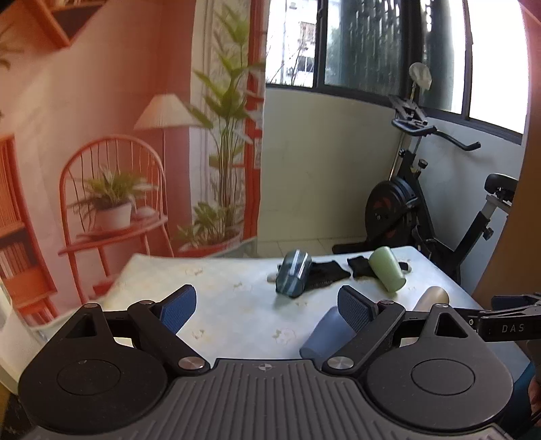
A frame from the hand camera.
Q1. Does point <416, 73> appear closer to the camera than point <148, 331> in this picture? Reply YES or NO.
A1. NO

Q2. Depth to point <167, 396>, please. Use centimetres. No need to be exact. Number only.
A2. 5

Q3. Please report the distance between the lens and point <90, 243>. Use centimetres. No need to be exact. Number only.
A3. 73

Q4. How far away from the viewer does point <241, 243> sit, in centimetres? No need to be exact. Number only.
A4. 127

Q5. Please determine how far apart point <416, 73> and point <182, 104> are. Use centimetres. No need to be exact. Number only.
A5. 148

